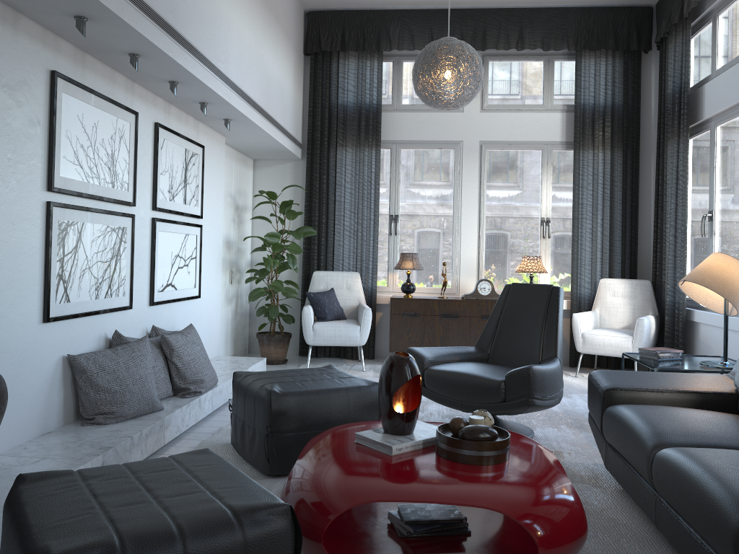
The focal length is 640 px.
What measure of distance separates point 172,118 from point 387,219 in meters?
2.58

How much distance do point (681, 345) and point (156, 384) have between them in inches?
154

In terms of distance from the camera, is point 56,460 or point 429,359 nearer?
point 56,460

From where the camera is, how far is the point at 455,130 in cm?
607

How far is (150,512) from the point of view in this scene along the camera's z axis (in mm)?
1402

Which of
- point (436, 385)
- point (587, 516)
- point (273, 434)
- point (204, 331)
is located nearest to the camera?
point (587, 516)

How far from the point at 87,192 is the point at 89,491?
1.86 metres

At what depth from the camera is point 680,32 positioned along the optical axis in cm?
518

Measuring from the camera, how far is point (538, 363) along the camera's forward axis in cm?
360

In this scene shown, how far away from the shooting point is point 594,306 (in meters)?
5.73

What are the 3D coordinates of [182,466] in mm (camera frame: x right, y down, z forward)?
(-503, 580, 1726)

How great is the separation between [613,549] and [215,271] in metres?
3.56

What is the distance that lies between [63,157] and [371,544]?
2.08 meters

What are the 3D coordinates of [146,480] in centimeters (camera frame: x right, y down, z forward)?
(-56, 57, 160)

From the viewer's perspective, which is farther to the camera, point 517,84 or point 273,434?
point 517,84

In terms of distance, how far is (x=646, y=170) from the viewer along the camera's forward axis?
5899 mm

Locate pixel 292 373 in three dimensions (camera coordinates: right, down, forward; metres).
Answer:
(-0.38, 0.60, 3.13)

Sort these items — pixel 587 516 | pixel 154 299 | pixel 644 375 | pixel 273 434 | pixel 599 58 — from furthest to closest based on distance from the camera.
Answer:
1. pixel 599 58
2. pixel 154 299
3. pixel 644 375
4. pixel 273 434
5. pixel 587 516

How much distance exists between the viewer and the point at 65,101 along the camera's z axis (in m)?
2.84

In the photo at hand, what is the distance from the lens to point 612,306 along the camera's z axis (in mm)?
5620

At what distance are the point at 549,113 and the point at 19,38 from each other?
15.2ft

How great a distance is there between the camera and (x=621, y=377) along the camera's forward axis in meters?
2.96

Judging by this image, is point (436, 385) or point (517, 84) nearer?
point (436, 385)
